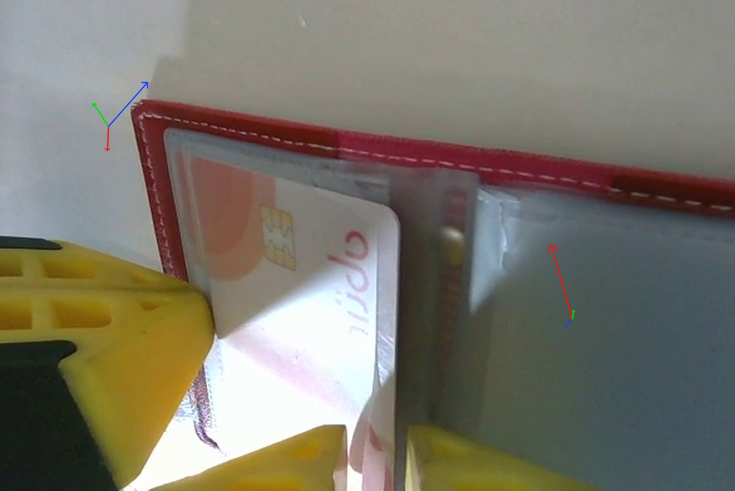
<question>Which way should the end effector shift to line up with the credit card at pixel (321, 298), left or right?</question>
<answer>left</answer>
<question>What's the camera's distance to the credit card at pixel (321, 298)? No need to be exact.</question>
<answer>9 cm</answer>
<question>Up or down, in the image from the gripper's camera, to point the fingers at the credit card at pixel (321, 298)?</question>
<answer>up</answer>
